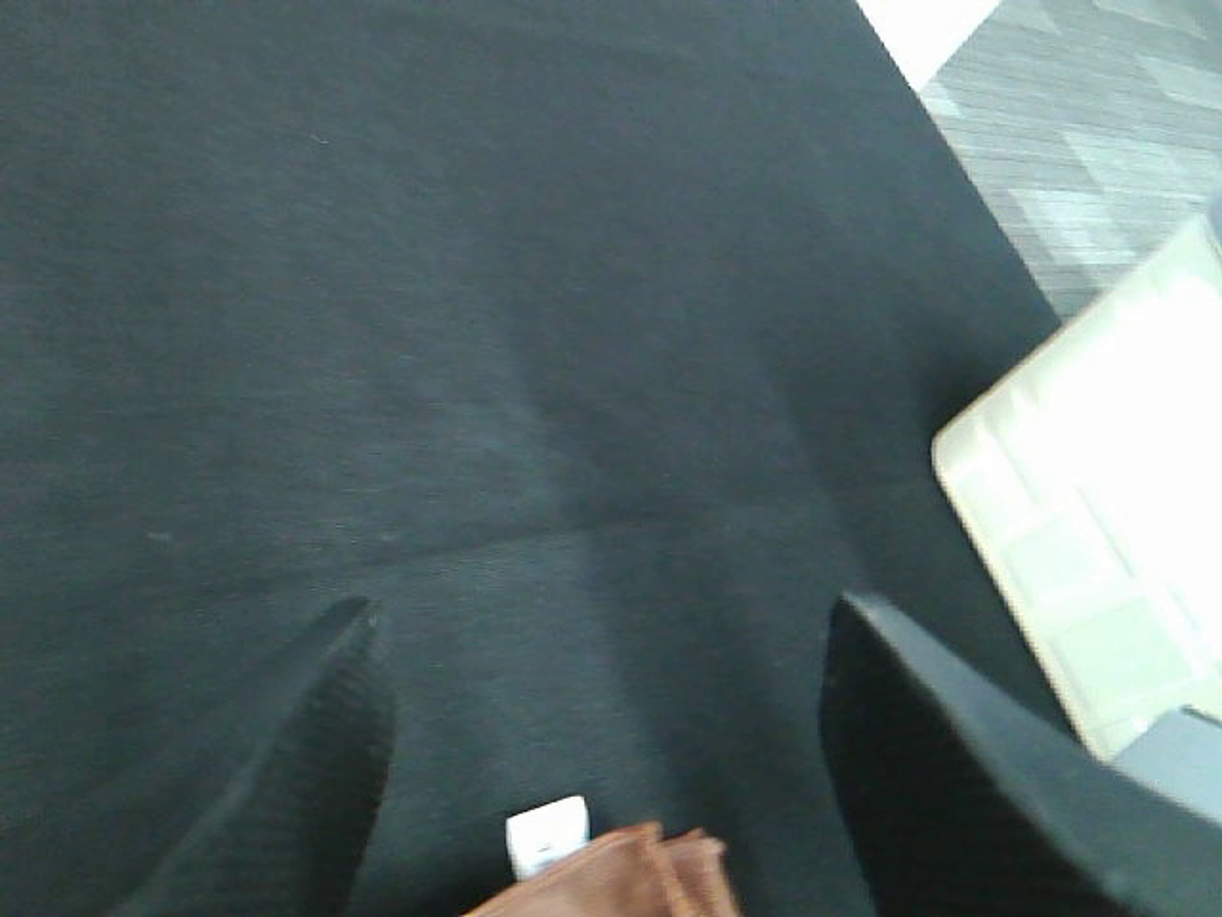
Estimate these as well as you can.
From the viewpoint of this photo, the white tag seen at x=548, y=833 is 32.9 cm away.
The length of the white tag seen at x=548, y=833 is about 3.0 cm.
